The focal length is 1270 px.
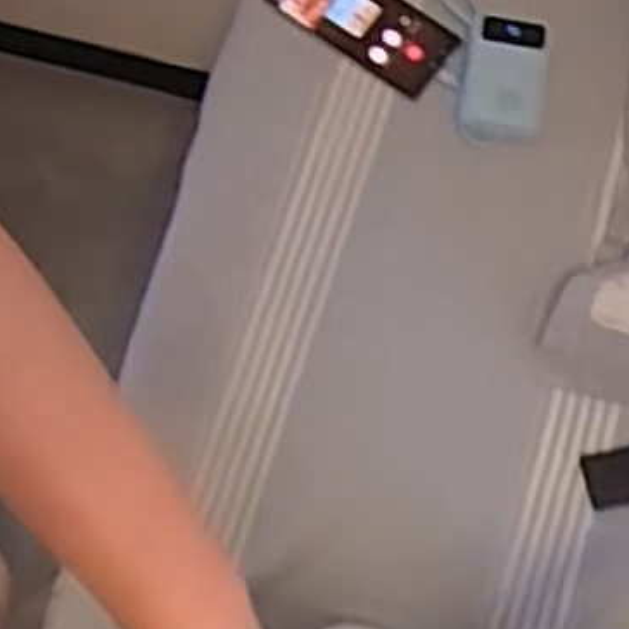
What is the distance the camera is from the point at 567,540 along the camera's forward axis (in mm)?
932

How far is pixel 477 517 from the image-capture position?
3.040 ft

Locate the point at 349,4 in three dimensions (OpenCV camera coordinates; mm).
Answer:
(30, -256, 1033)

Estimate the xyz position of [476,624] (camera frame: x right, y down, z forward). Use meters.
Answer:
(0.107, 0.206, 0.883)

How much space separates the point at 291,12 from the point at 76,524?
678 millimetres

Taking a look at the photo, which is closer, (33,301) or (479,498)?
(33,301)

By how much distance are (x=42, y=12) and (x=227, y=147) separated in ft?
1.475

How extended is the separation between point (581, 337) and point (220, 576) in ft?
1.837

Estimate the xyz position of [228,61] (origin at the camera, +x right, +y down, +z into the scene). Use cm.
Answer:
(-7.1, -21.0, 103.6)

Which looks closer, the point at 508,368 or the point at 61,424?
the point at 61,424

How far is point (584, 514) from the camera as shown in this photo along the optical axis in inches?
37.14

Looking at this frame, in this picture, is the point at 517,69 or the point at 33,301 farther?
the point at 517,69

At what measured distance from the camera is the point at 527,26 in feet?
3.357

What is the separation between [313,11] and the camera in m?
1.032

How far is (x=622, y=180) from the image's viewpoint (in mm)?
1011

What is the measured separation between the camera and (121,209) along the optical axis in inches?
49.72

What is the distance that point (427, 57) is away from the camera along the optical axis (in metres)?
1.031

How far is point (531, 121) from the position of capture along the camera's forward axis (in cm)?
100.9

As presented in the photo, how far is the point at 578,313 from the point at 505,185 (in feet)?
0.426

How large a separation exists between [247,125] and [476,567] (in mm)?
385
